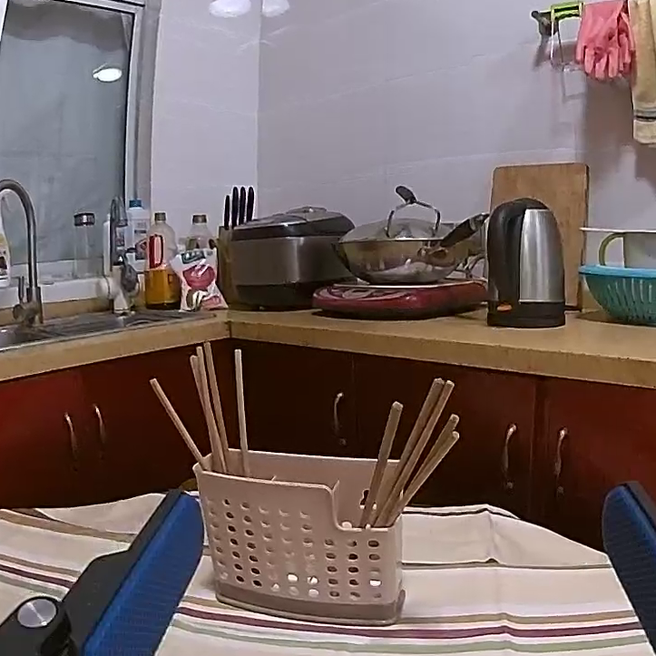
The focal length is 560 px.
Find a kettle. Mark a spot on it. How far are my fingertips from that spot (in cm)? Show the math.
Where the fingertips would meet: at (404, 501), depth ≈ 12.9 cm
Kettle: at (526, 257), depth ≈ 96.3 cm
Ahead = object depth − fingertip depth = 96.3 − 12.9 = 83.4 cm
Right of the fingertips ≈ 22.4 cm
Down from the fingertips ≈ -19.8 cm
Straight-line distance = √(ahead² + right² + down²) = √(83.4² + 22.4² + (-19.8)²) = 88.6 cm
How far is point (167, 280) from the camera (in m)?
1.446
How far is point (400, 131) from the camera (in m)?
1.566
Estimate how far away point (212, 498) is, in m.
0.476
